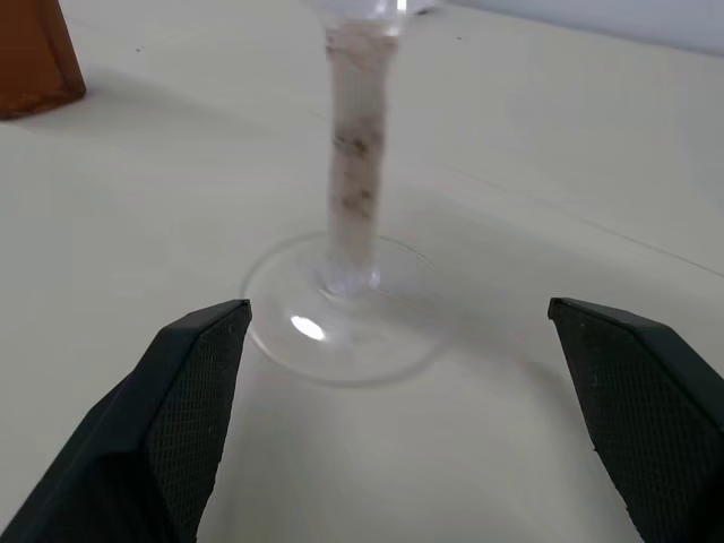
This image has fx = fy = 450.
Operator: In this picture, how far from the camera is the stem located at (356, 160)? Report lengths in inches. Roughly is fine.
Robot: 5
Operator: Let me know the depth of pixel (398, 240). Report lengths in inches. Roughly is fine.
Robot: 6
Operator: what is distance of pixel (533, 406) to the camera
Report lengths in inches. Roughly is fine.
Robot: 5
